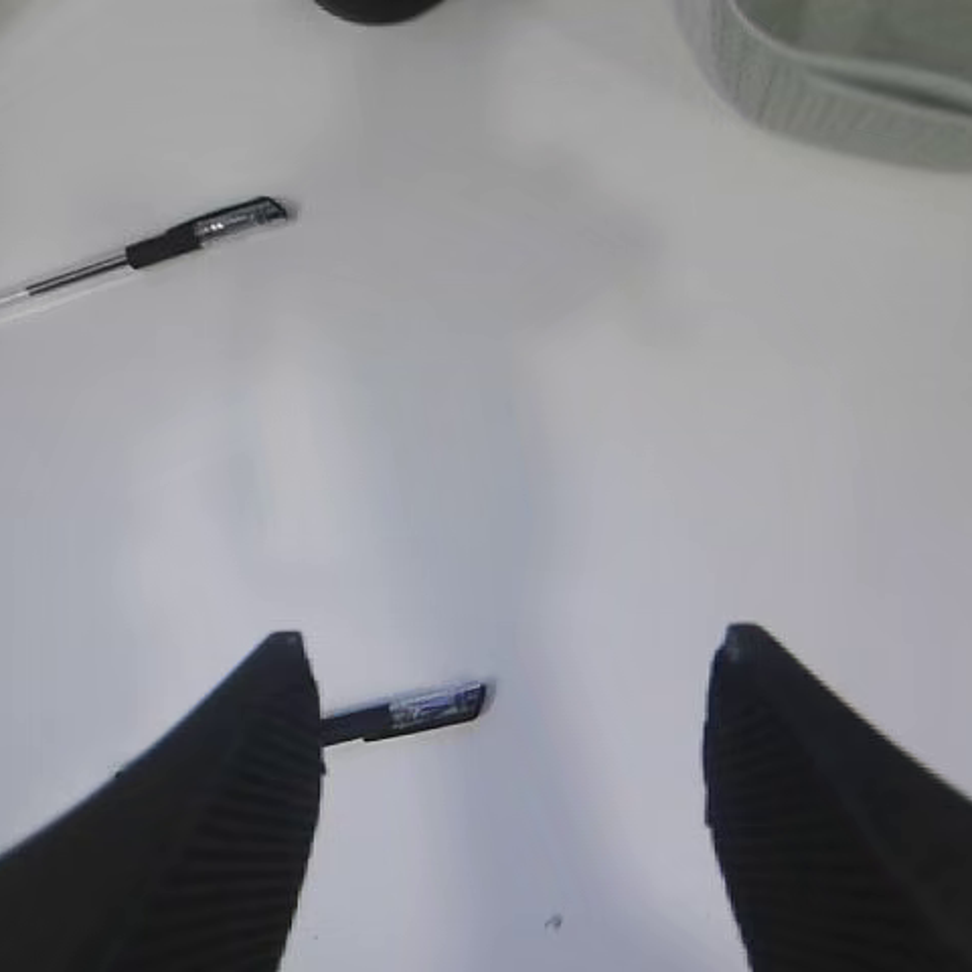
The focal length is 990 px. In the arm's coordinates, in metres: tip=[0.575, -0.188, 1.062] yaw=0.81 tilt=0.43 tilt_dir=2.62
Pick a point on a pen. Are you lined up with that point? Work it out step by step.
Pen: at (225, 223)
Going straight down, the gripper lands at: (567, 501)
Offset right in the image: about -0.141 m
Offset up in the image: about 0.115 m
Image right, in the arm's axes = (cos(yaw), sin(yaw)) = (cos(0.81), sin(0.81)) = (0.689, 0.724)
Image up, in the arm's axes = (-sin(yaw), cos(yaw)) = (-0.724, 0.689)
Move = offset right * image right + offset up * image up = -0.141 * (0.689, 0.724) + 0.115 * (-0.724, 0.689) = (-0.180, -0.023) m
Goal = tip + move = (0.575, -0.188) + (-0.180, -0.023) = (0.395, -0.211) m
Length of the move = sqrt((-0.180)^2 + (-0.023)^2) = 0.181 m
Lined up (within 0.02 m)? 0.181 >= 0.02, so no
